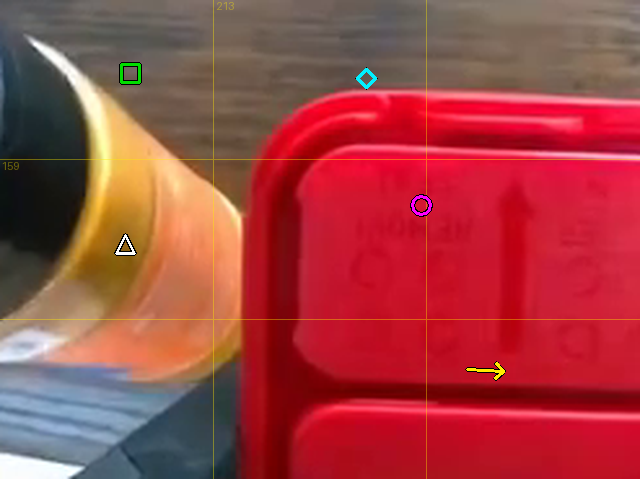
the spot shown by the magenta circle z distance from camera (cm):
7.1
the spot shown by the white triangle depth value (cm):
11.3
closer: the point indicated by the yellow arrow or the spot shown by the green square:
point indicated by the yellow arrow
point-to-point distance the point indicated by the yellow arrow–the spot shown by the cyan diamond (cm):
14.7
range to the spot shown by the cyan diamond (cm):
20.8
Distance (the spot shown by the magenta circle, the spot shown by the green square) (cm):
16.5
